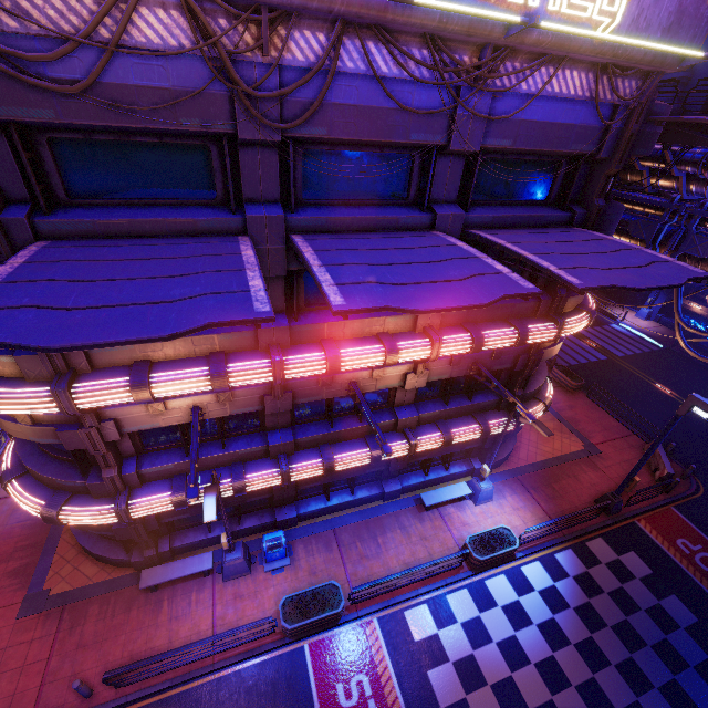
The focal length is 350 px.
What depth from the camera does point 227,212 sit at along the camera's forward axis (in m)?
8.25

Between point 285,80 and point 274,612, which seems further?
point 274,612

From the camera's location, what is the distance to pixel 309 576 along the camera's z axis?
1399cm

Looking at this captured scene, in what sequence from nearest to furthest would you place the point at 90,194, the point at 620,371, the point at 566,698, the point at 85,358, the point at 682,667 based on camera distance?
the point at 90,194
the point at 85,358
the point at 566,698
the point at 682,667
the point at 620,371

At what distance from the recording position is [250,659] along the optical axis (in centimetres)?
1192

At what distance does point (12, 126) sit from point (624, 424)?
1165 inches

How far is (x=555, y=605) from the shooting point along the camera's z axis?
13898mm

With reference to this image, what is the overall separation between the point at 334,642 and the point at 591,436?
18.3 meters

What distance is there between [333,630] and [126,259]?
13.7 metres

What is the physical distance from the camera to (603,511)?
16.8m

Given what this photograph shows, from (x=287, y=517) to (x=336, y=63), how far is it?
15309mm

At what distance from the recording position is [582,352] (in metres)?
30.1

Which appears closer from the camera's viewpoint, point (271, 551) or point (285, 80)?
point (285, 80)

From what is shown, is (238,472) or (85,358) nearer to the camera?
(85,358)

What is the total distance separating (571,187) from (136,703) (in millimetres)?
20738

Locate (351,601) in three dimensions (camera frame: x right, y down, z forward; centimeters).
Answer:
(-10, 935, 1338)

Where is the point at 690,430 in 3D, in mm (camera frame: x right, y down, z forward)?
(21693, 4951, 22797)

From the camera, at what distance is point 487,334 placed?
11945 mm

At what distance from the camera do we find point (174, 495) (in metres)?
11.3

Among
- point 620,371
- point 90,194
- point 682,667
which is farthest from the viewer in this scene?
point 620,371

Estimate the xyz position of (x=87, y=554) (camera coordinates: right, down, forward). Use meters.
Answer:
(-10.62, 8.01, 14.12)

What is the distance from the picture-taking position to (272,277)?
9.65m

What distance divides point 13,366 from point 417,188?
11.0 metres
